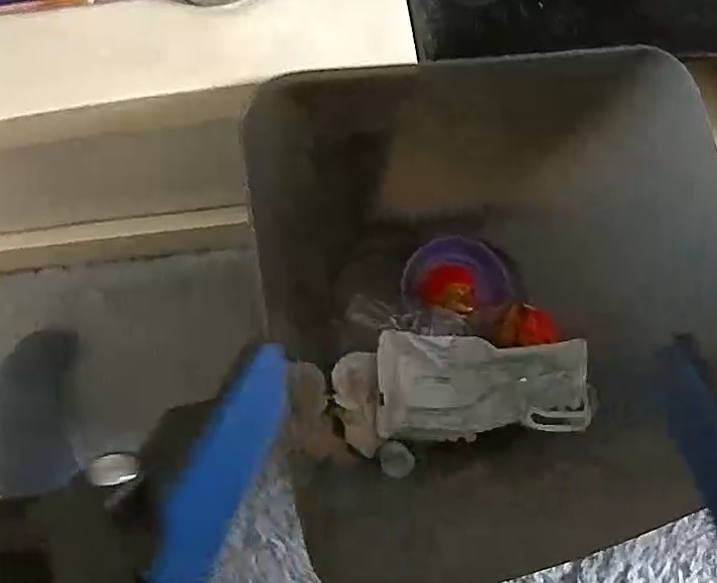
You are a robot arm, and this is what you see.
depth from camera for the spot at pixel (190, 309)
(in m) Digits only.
0.429
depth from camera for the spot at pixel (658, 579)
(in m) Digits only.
0.409
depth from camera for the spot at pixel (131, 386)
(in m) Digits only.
0.417
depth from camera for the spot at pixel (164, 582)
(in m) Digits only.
0.073
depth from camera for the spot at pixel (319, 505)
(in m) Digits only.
0.198
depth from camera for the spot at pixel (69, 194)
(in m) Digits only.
0.308
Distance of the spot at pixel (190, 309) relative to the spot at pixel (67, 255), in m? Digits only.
0.096
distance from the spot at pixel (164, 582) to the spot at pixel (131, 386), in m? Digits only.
0.371
